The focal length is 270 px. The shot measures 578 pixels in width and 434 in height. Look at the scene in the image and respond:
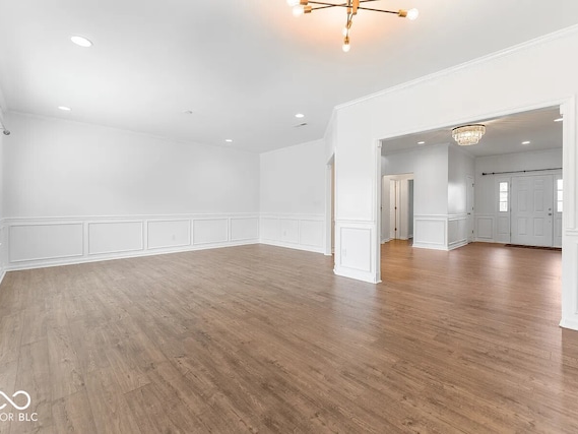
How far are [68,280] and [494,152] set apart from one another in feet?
35.6

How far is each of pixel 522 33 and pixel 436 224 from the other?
17.9 feet

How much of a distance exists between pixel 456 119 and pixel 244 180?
6.09 m

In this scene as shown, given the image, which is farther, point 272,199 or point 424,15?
point 272,199

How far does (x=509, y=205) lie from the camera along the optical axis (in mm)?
8329

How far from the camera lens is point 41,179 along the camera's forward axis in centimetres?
515

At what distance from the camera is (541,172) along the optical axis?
7.77 meters

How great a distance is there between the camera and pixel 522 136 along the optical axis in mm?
6346

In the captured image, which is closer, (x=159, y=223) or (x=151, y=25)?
(x=151, y=25)

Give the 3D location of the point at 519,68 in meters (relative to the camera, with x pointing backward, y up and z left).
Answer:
(-2.80, 1.54, -2.39)

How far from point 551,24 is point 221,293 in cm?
445

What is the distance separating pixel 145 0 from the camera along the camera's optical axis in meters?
2.18

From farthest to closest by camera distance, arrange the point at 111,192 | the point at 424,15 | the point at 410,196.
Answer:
1. the point at 410,196
2. the point at 111,192
3. the point at 424,15

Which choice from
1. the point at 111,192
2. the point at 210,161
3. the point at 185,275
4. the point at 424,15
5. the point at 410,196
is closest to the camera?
the point at 424,15

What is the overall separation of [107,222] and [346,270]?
512 centimetres

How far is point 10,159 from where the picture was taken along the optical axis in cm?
486

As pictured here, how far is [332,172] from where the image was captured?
6.81 meters

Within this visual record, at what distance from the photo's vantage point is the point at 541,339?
2.33m

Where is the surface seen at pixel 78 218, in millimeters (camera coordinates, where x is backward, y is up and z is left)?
(-5540, -19, 4242)

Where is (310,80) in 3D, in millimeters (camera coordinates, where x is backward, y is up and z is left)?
(-3536, 1771, -281)

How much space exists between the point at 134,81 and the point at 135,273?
300 cm

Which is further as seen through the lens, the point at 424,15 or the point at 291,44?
the point at 291,44

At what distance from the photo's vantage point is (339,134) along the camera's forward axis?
180 inches
